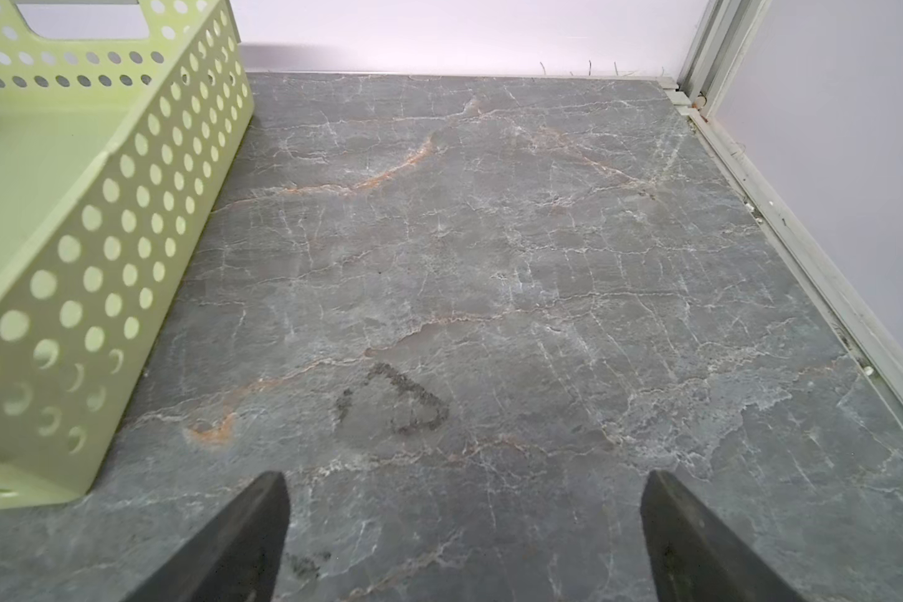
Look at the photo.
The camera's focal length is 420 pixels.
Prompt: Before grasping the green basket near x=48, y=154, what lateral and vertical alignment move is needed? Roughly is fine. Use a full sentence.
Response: The end effector points straight at the green basket after shifting 28 cm to the left and 2 cm up.

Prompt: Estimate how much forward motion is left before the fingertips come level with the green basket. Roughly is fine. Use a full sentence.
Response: Measured along the approach axis, the fingertips are short of the green basket by 22 cm.

